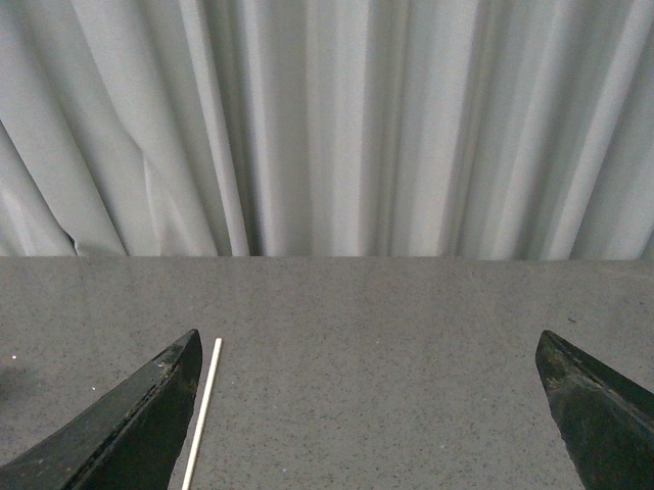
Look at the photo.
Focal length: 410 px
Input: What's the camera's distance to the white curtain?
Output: About 62.3 cm.
